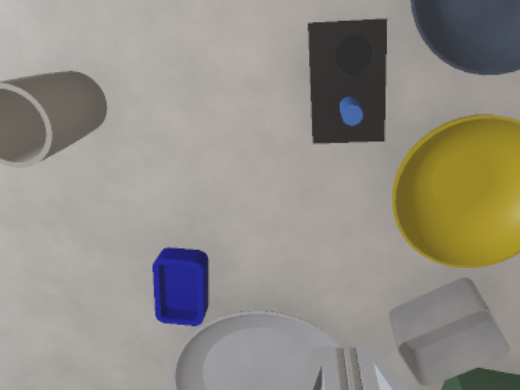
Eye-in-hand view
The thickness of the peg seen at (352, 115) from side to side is 18 millimeters.
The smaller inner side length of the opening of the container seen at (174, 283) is 43 millimeters.
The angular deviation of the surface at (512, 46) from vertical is 43°.
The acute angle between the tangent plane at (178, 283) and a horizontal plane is 0°.
